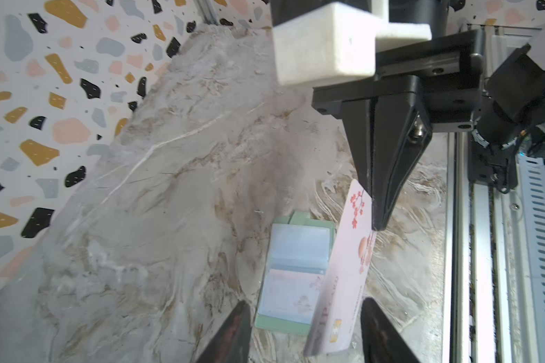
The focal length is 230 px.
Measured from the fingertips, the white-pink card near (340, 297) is 4.1 cm away.
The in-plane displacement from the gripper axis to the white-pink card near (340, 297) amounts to 2.1 cm to the right and 2.2 cm down.
